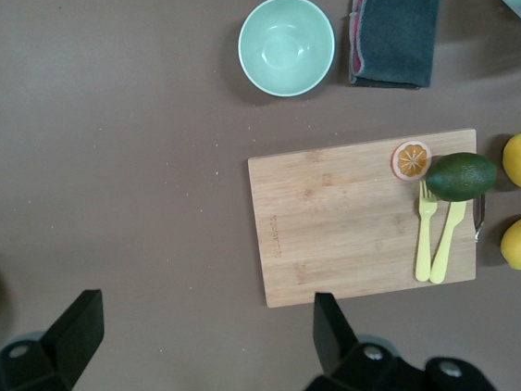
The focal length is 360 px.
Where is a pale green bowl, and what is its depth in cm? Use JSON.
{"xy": [285, 45], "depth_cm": 48.2}
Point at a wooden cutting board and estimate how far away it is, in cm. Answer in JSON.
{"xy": [337, 219], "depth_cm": 53.2}
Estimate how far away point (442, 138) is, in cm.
51.1
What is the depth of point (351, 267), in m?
0.549
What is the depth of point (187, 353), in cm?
59.2
